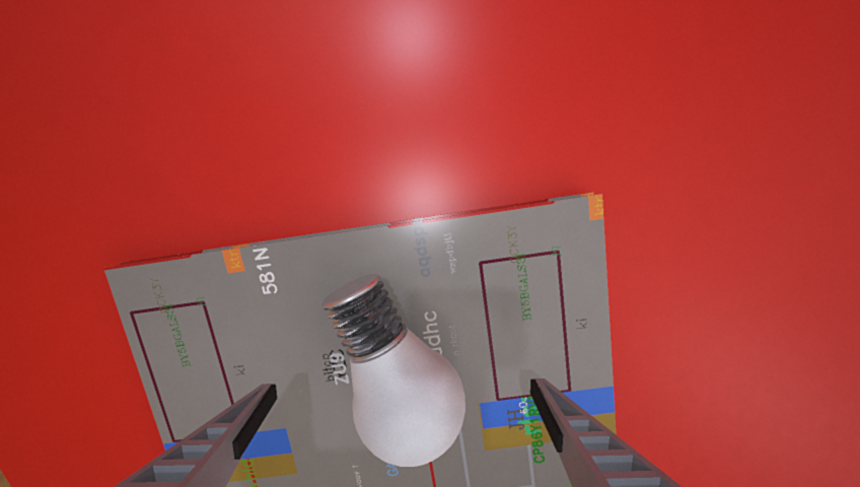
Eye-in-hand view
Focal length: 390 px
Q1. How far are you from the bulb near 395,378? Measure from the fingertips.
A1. 1.0 cm

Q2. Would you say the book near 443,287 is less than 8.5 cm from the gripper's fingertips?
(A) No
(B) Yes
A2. (B) Yes

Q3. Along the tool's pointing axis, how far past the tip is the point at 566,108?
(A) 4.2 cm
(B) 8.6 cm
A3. (A) 4.2 cm

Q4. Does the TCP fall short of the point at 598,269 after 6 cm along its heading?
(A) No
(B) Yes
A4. (A) No

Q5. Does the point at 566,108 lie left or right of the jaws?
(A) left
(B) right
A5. (B) right

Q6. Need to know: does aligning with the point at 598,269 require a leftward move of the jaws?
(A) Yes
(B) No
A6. (B) No

